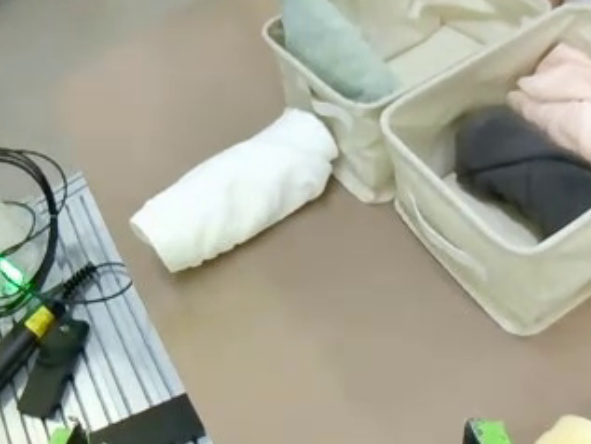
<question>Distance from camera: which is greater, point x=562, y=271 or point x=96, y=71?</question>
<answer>point x=96, y=71</answer>
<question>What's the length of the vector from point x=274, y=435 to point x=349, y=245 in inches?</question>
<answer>8.6</answer>
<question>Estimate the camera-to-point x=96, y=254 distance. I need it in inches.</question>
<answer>39.8</answer>
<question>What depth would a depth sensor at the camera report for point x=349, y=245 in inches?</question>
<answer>28.1</answer>
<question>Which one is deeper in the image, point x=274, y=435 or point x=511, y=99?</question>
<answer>point x=511, y=99</answer>
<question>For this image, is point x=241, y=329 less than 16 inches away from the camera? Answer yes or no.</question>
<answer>No.</answer>
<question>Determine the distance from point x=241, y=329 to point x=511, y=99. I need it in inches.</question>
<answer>15.0</answer>
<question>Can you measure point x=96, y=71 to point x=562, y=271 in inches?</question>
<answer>32.7</answer>
